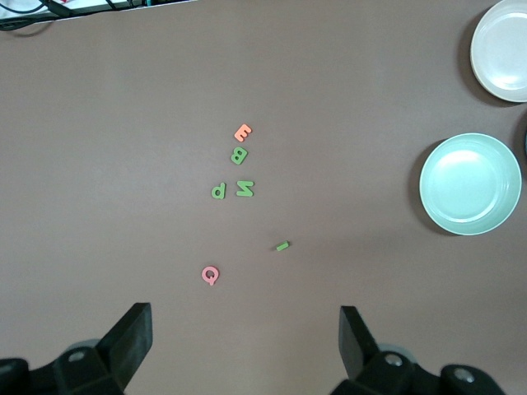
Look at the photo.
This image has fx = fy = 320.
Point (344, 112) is 0 cm above the tabletop.
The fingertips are 48 cm off the tabletop.
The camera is 64 cm above the tabletop.
